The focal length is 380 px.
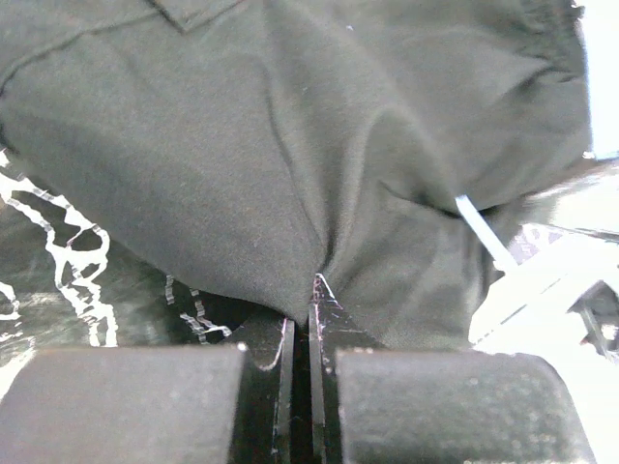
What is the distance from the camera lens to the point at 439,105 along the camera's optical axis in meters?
0.30

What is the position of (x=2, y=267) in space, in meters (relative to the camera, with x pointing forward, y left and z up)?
(0.176, 0.146, -0.015)

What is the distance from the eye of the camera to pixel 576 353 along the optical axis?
324 millimetres

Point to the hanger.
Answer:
(482, 232)

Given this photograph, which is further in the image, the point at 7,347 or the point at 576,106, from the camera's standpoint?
the point at 576,106

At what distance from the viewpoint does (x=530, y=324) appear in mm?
309

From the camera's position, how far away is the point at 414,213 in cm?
28.7

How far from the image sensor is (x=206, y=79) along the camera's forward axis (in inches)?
9.21

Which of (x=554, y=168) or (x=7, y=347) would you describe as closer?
(x=7, y=347)

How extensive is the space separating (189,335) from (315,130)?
15.2cm

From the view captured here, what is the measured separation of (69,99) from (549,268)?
0.38 metres

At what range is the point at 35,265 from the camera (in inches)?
7.16

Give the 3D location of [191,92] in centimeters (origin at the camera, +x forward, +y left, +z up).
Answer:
(22.8, 7.3, 8.7)

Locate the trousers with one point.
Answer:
(306,295)

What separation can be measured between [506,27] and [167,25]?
0.28 m

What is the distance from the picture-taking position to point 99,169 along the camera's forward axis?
0.601 ft

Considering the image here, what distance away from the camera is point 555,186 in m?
0.16

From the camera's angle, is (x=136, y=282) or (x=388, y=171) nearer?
(x=136, y=282)

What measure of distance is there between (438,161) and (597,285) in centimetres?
21.2
